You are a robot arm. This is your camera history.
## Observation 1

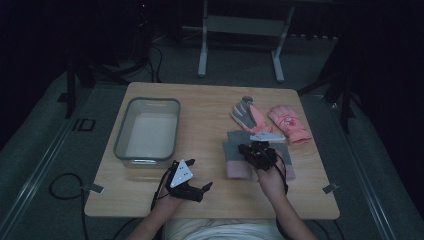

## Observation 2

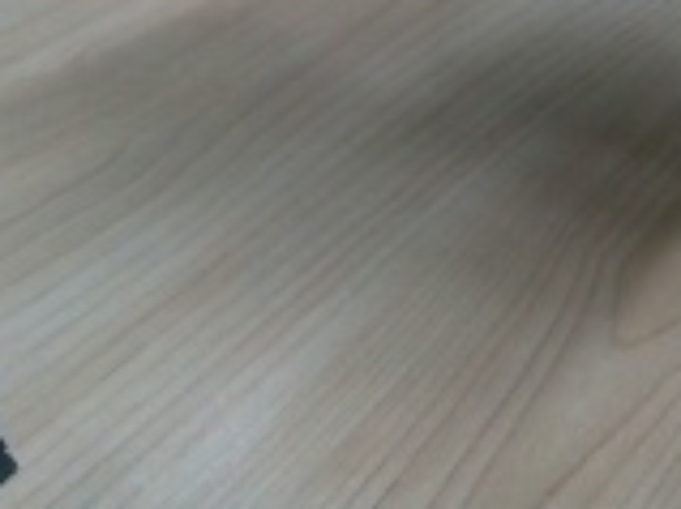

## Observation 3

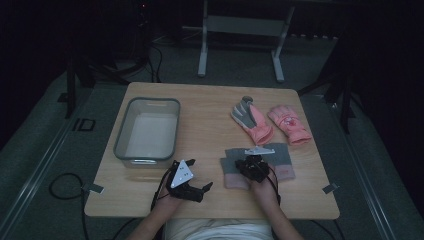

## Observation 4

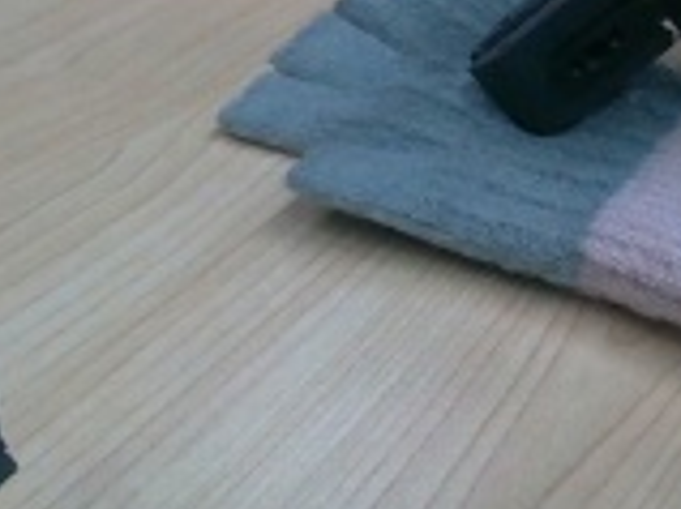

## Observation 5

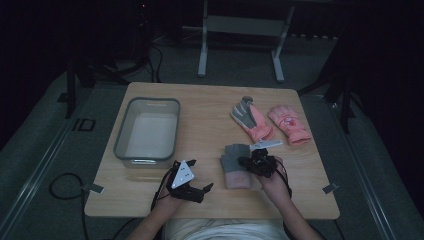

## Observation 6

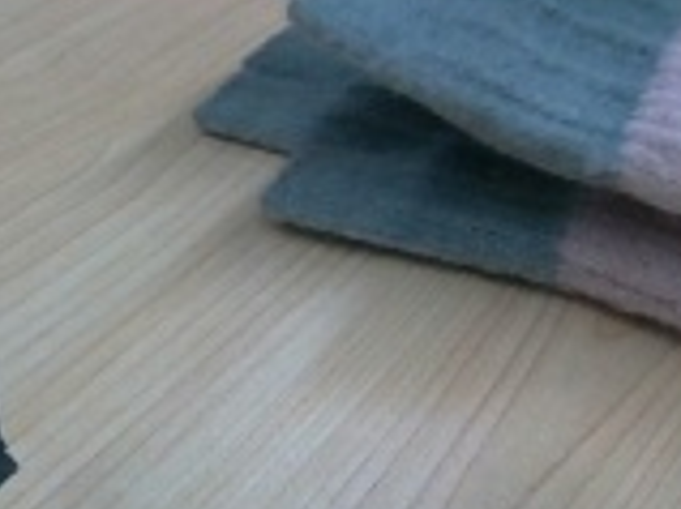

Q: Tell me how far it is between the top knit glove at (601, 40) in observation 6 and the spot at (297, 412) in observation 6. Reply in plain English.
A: Between the top knit glove at (601, 40) in observation 6 and the spot at (297, 412) in observation 6, the distance is 0.09 meters.
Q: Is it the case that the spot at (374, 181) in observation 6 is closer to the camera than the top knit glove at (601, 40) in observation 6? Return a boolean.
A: False
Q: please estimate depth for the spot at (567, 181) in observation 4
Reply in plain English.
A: By my estimate, the spot at (567, 181) in observation 4 is 0.20 meters from the camera.
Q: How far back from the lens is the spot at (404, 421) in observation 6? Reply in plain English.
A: The estimated depth of the spot at (404, 421) in observation 6 from the camera is 0.16 meters.
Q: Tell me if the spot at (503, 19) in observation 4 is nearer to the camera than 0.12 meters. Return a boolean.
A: False
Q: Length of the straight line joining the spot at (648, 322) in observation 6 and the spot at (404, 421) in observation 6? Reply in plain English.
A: A straight line from the spot at (648, 322) in observation 6 to the spot at (404, 421) in observation 6 would be 0.05 meters long.
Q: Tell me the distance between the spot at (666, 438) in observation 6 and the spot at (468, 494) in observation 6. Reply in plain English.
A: Taking depth into account, the spot at (666, 438) in observation 6 and the spot at (468, 494) in observation 6 are 0.04 meters apart.
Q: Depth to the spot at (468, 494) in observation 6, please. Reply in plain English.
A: The spot at (468, 494) in observation 6 sits 0.15 meters from the camera.
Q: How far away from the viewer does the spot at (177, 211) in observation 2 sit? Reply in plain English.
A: The camera's distance to the spot at (177, 211) in observation 2 comes out to 0.21 meters.
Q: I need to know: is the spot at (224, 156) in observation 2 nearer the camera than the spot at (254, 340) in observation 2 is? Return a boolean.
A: False
